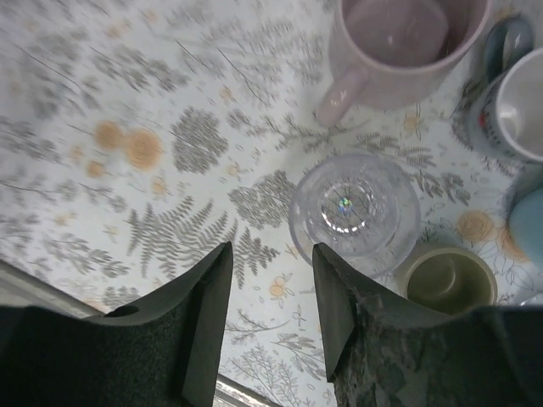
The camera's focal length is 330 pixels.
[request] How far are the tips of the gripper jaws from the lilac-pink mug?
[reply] 5.7 inches
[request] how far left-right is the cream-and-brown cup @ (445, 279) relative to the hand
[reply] right by 5.9 inches
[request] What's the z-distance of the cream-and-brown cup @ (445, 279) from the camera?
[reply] 11.2 inches
